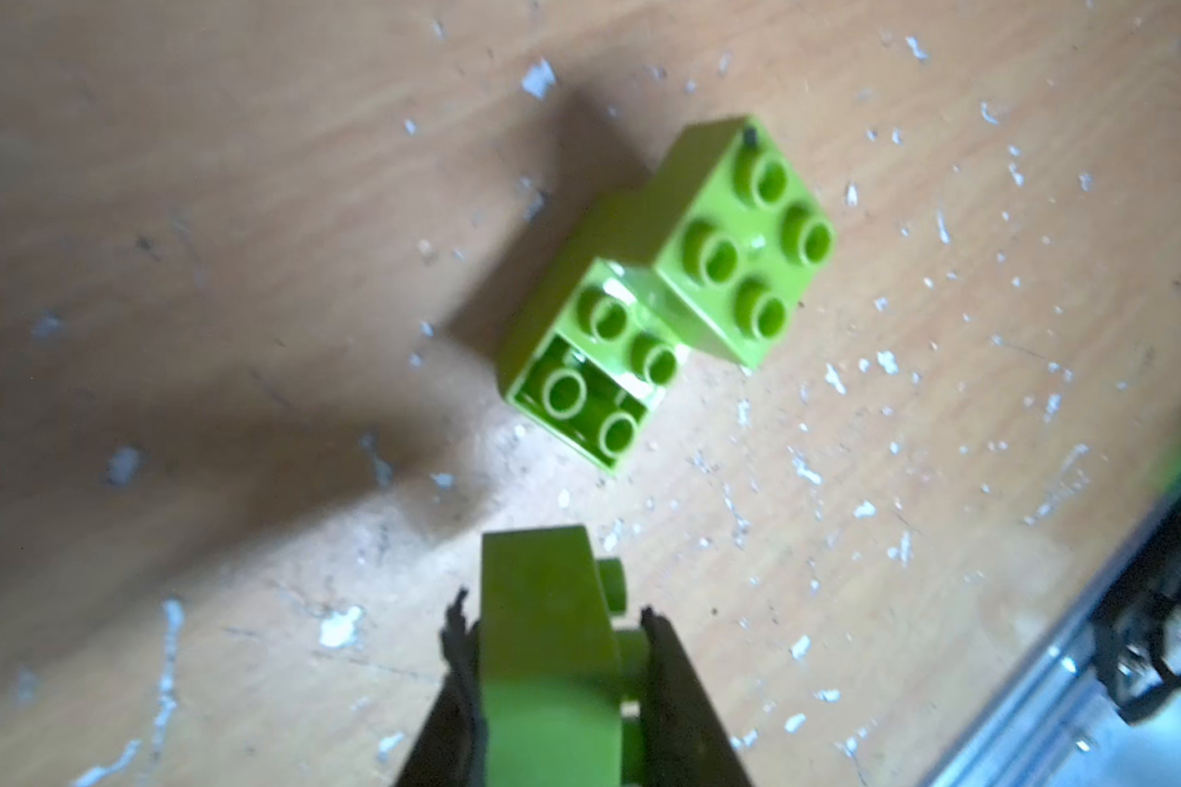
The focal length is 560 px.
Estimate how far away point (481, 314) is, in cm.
12.2
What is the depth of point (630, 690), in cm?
8.0
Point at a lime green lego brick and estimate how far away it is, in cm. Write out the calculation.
Location: (553, 647)
Opposite edges: (479, 674), (624, 670)
Span in the image = √((624 − 479)² + (674 − 670)²) = 145 px
True span ≈ 1.9 cm
Distance = focal length × true span ÷ span in the image = 560 × 1.9 ÷ 145 = 7.3 cm
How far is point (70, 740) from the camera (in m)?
0.103
